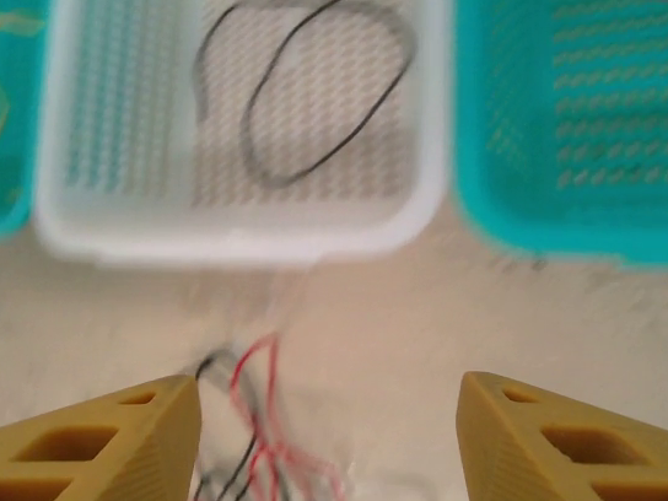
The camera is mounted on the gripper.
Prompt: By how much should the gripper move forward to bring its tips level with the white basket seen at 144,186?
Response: 271 mm

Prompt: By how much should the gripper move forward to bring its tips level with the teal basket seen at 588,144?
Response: 206 mm

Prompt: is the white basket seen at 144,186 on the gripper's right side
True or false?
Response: False

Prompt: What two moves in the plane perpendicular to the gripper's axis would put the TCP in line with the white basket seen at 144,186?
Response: Left 142 mm and down 70 mm

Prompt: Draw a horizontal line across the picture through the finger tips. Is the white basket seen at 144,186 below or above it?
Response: Above

